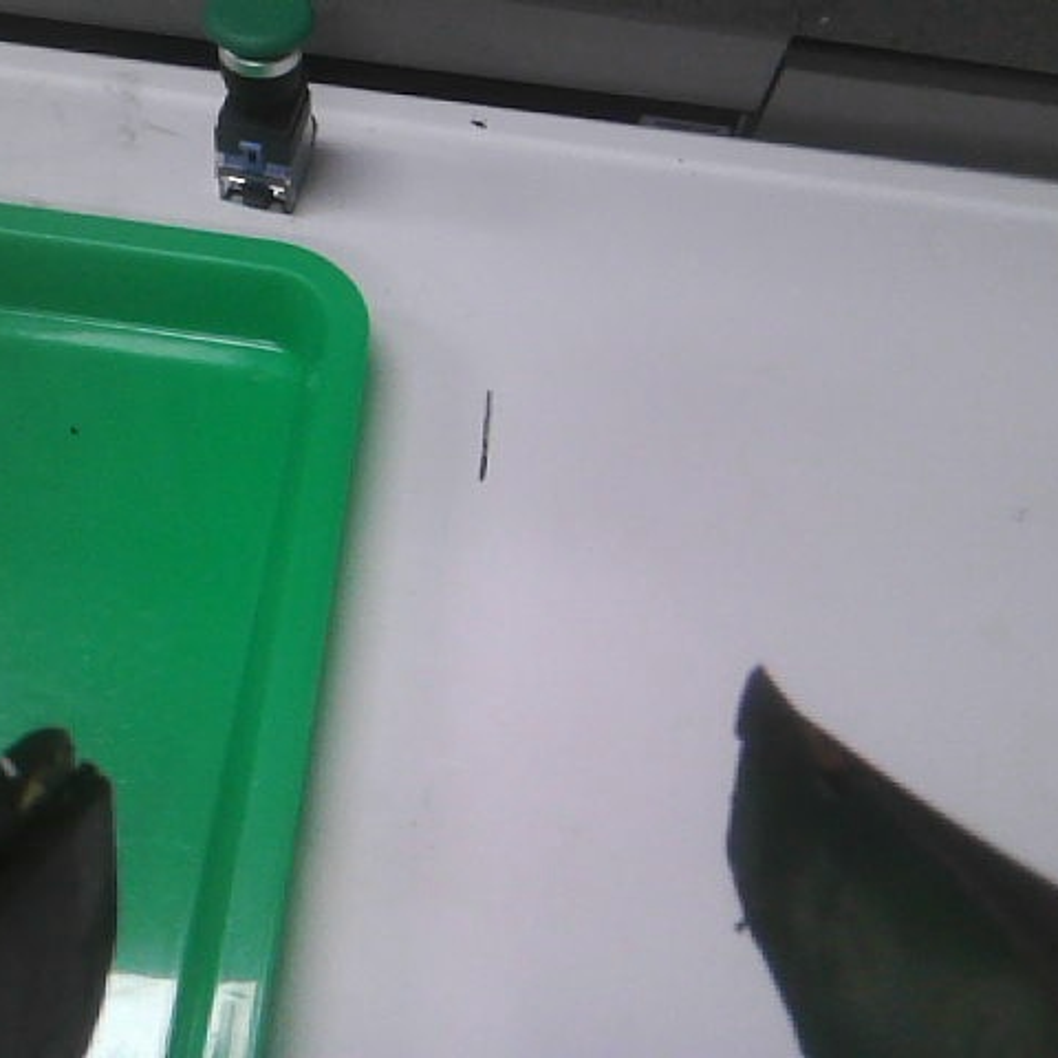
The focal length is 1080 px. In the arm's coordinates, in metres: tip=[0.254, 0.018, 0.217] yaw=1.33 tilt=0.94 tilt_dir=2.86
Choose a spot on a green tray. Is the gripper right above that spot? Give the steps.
Green tray: pixel (25, 457)
Spot straight below the gripper: (382, 1044)
Offset right in the picture ≈ -0.117 m
Offset up in the picture ≈ 0.172 m
Picture right, in the arm's axes = (cos(yaw), sin(yaw)) = (cos(1.33), sin(1.33)) = (0.238, 0.971)
Picture up, in the arm's axes = (-sin(yaw), cos(yaw)) = (-0.971, 0.238)
Move = offset right × picture right + offset up × picture up = -0.117 × (0.238, 0.971) + 0.172 × (-0.971, 0.238) = (-0.195, -0.073) m
New position = tip + move = (0.254, 0.018) + (-0.195, -0.073) = (0.059, -0.055) m
Length of the move = √((-0.195)² + (-0.073)²) = 0.208 m
Lined up (within 0.02 m)? 0.208 ≥ 0.02, so no
